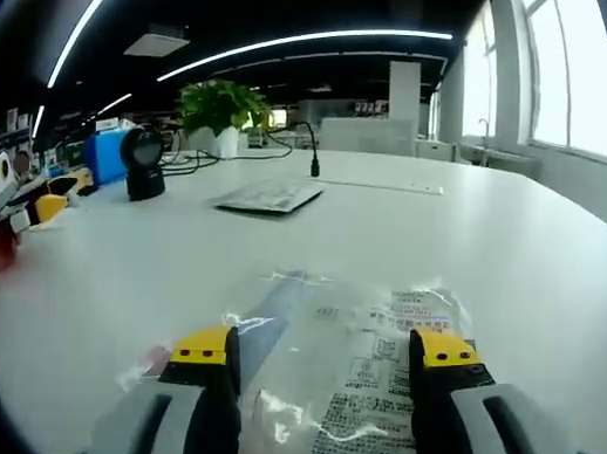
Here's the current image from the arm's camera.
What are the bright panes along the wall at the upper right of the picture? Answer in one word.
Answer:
Windows
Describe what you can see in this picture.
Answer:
Your two yellow-tipped black gripper fingers are over a clear plastic packet with printed text on a large white table, with a plant, a flat packet, cables and other items further back in a bright indoor room.
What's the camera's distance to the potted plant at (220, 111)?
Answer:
about 78 centimeters
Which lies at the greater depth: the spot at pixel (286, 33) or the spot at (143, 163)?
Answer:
the spot at pixel (286, 33)
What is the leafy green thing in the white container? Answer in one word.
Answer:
Plant
